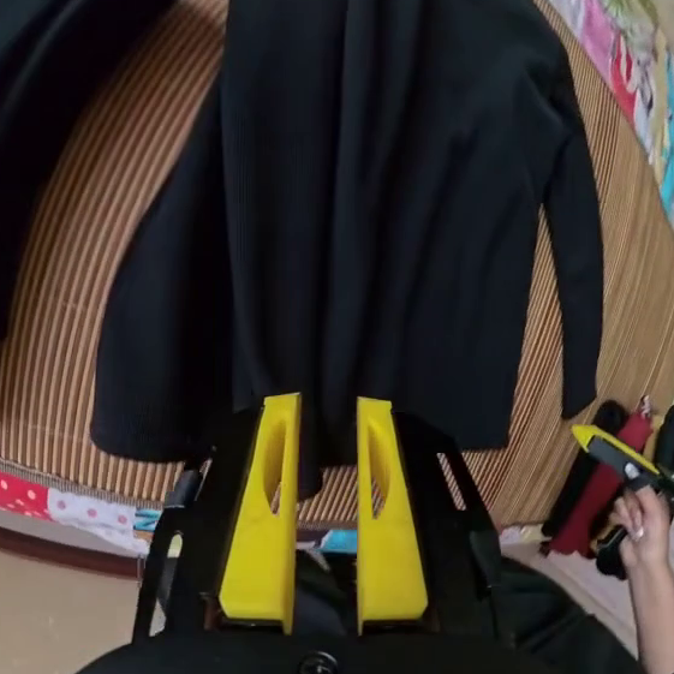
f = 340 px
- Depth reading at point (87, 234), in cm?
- 21.9 centimetres
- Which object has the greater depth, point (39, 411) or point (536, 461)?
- point (536, 461)
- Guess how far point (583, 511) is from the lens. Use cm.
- 60.3 centimetres
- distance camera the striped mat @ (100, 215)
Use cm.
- 22.0 centimetres
